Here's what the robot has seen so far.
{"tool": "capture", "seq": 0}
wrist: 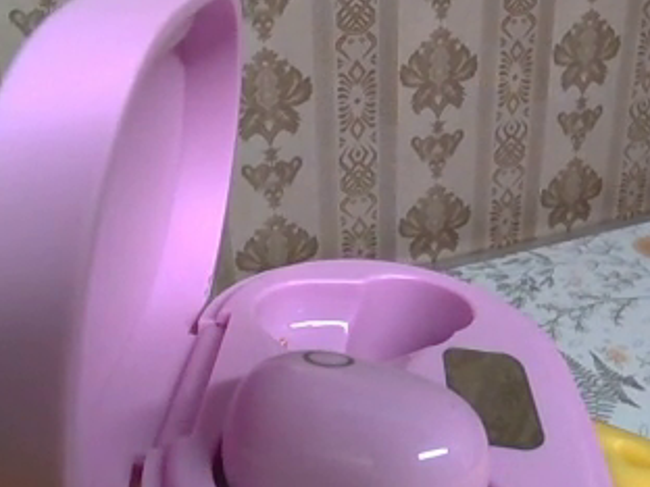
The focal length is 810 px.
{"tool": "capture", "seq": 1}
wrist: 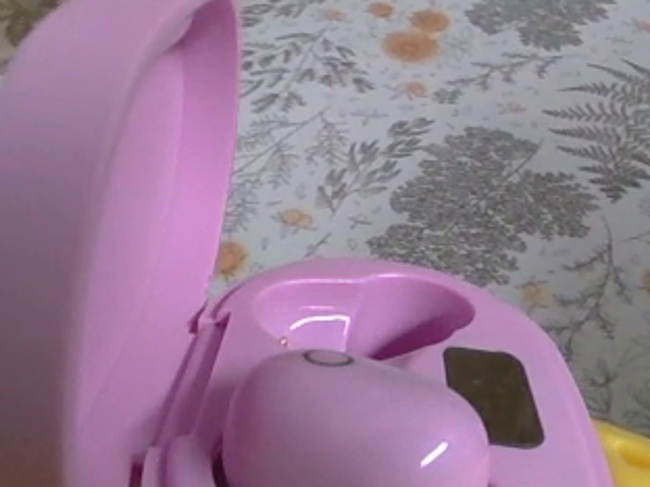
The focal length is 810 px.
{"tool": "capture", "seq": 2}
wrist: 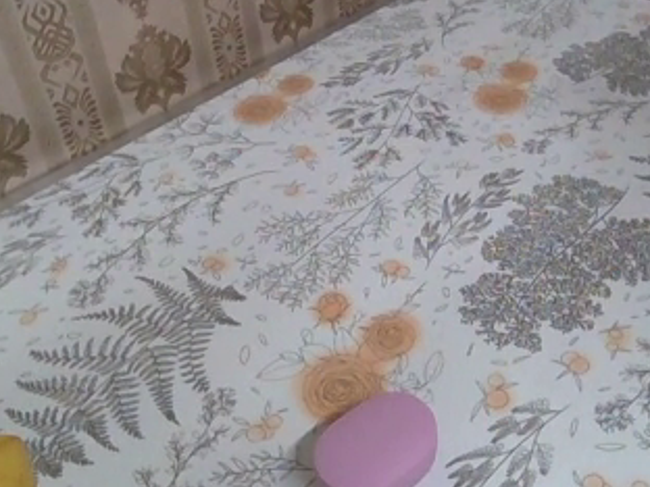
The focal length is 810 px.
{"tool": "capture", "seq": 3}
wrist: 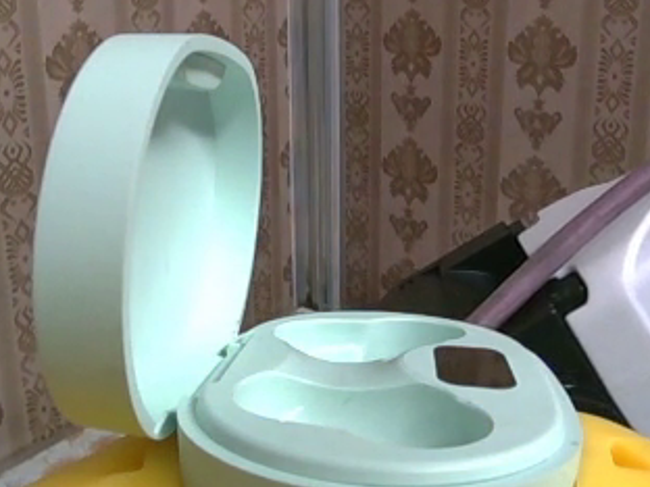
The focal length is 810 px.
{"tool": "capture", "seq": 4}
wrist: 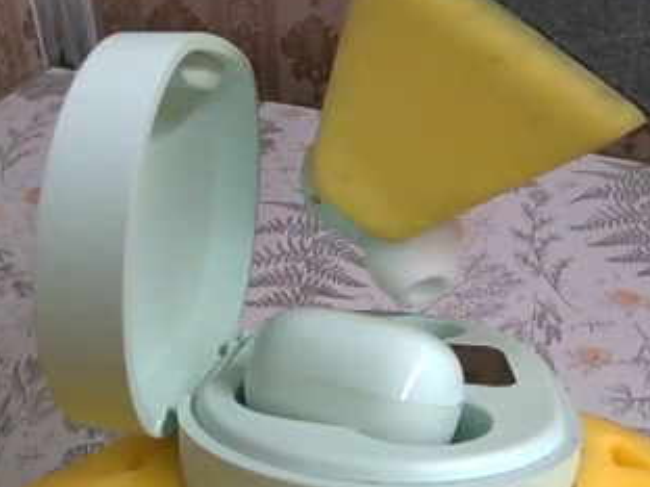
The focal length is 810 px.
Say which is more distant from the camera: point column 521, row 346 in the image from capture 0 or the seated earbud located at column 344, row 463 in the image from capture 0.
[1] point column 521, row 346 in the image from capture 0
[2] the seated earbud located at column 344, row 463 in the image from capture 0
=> 1
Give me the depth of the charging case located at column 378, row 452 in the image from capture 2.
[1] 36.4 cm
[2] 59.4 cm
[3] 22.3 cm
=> 1
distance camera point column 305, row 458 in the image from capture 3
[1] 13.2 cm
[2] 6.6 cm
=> 2
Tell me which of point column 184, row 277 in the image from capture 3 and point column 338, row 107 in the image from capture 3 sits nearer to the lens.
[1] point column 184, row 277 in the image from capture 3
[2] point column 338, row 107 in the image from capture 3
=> 1
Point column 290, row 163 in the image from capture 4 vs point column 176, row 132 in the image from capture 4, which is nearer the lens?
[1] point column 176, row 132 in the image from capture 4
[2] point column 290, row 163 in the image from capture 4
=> 1
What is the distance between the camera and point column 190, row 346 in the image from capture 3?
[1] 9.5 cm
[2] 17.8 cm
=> 1
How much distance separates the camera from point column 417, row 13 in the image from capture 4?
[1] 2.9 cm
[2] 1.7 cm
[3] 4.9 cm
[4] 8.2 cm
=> 4
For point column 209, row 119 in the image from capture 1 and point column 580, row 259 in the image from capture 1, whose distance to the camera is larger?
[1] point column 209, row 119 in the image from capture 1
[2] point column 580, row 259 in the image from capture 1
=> 2
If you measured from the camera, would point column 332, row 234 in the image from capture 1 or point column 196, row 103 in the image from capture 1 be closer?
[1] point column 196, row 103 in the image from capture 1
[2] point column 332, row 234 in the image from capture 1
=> 1
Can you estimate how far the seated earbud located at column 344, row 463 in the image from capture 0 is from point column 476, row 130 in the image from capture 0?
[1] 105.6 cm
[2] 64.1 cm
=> 2
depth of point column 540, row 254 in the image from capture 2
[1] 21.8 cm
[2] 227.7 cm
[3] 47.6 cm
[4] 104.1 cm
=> 3
